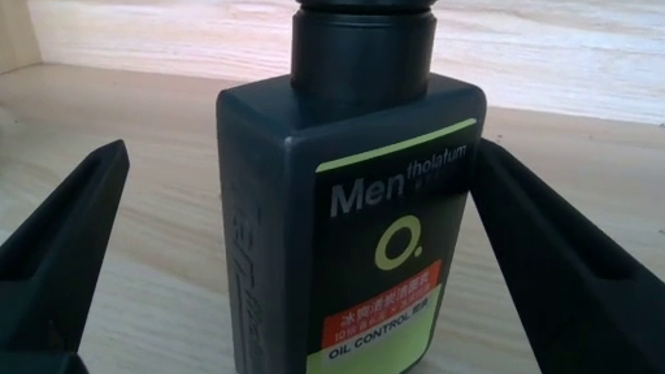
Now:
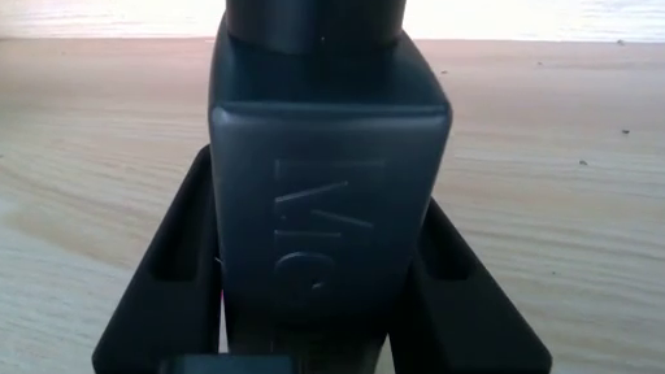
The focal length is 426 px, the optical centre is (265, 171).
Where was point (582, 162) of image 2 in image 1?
[662, 232]
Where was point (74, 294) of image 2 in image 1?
[170, 313]
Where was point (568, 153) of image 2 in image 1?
[644, 221]
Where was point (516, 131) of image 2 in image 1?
[585, 196]
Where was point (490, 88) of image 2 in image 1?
[548, 155]
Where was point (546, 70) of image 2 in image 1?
[598, 143]
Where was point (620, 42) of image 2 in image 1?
[663, 125]
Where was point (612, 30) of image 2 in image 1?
[654, 113]
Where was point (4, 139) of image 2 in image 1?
[67, 156]
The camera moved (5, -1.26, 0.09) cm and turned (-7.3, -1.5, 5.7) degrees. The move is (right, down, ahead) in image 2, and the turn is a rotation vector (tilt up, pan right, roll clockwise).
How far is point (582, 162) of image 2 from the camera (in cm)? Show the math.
Match in image 1: (662, 232)
Lens distortion: small
With the camera's turn undone = (662, 232) rotated by (7.3, 1.5, -5.7) degrees = (683, 137)
Disparity in x = 683 - 582 = 101 px
Pixels from centre = 683 - 265 = 418 px
Depth = (focal length · move right - pixels from centre · move ahead) / disparity = (426 · 5 - 418 · 0.09) / 101 = (2130 - 37.62) / 101 = 2092.38 / 101 = 20.7 cm
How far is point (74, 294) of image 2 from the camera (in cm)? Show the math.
Match in image 1: (170, 313)
Lens distortion: small
With the camera's turn undone = (170, 313) rotated by (7.3, 1.5, -5.7) degrees = (196, 262)
Disparity in x = 196 - 74 = 122 px
Pixels from centre = 196 - 265 = -69 px
Depth = (focal length · move right - pixels from centre · move ahead) / disparity = (426 · 5 - (-69) · 0.09) / 122 = (2130 - (-6.21)) / 122 = 2136.21 / 122 = 17.5 cm
